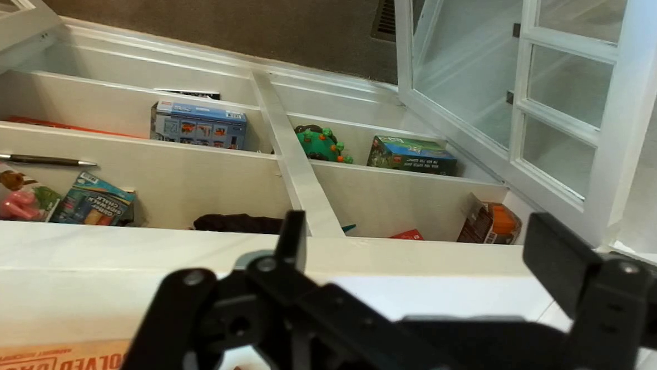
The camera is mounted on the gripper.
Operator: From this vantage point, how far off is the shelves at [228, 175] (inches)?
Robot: roughly 29.2 in
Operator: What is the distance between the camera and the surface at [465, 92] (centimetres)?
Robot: roughly 113.8 cm
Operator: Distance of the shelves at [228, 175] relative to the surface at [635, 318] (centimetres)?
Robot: roughly 70.2 cm
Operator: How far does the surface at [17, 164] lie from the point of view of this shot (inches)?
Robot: roughly 25.0 in
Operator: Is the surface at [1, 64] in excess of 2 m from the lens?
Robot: no
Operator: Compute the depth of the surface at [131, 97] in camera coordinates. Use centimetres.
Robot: roughly 88.7 cm
